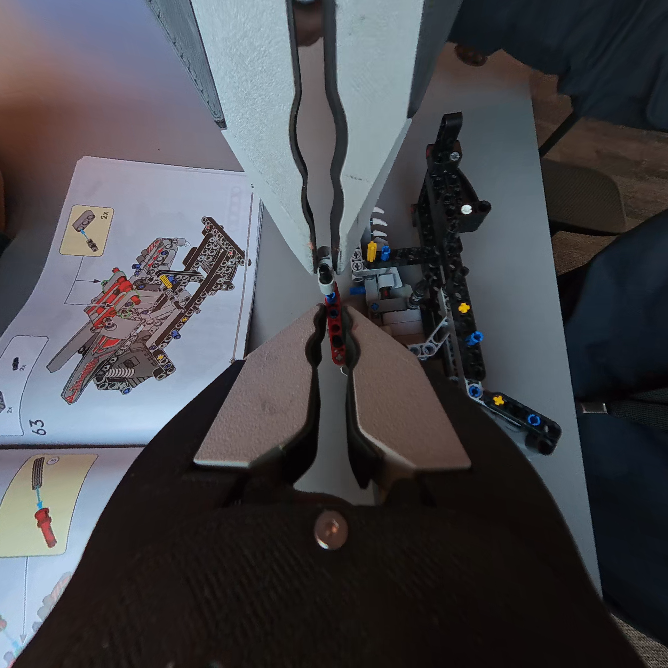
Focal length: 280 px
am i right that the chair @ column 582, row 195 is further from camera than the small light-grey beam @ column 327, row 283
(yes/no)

Yes

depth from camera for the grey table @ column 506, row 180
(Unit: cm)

Around 24.6 cm

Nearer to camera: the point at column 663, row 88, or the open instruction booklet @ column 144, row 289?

The open instruction booklet @ column 144, row 289

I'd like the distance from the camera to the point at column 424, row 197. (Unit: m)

Around 0.172 m

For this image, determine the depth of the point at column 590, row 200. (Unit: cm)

Around 36.4 cm

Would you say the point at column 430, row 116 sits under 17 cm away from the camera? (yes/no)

No

